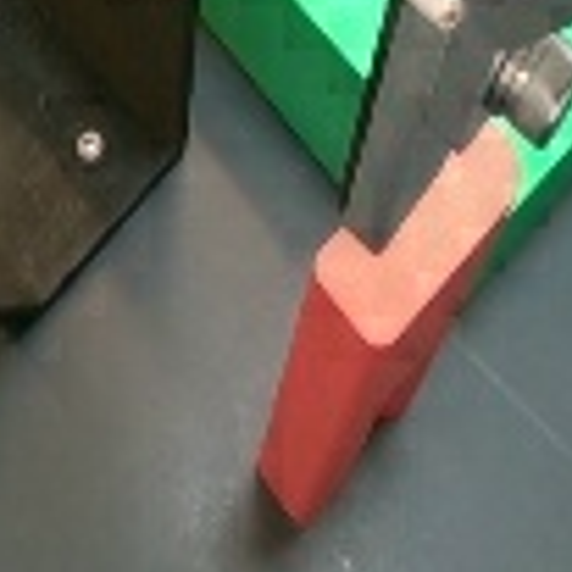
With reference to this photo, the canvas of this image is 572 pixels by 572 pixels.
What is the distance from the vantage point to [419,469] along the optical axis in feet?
1.02

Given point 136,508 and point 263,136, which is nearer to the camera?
point 136,508

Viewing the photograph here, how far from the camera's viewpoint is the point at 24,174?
12.48 inches

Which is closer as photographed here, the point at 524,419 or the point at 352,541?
the point at 352,541

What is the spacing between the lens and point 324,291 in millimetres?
213

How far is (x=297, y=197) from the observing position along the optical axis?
1.124 feet

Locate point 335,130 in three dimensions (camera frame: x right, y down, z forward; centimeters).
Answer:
(1.8, -4.4, 32.9)

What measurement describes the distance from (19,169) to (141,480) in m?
0.10

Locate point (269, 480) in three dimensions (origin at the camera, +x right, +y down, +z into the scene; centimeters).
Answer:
(-0.6, 4.7, 29.3)

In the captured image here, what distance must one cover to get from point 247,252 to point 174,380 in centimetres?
4.8

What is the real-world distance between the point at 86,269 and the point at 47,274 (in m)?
0.02

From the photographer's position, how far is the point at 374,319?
21.2 cm

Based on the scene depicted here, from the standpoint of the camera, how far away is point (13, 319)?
29.2cm

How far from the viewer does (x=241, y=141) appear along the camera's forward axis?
348 millimetres

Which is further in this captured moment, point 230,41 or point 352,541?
point 230,41

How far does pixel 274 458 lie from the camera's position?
0.921ft

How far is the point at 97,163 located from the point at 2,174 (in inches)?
1.42

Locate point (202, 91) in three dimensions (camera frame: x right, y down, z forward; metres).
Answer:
(-0.034, -0.060, 0.353)

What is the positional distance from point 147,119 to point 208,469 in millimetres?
105

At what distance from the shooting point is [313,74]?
0.33 m

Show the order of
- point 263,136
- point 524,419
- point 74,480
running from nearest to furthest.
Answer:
point 74,480 → point 524,419 → point 263,136

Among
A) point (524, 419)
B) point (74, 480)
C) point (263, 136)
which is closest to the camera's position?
point (74, 480)

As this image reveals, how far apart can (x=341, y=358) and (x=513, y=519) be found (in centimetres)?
11.6
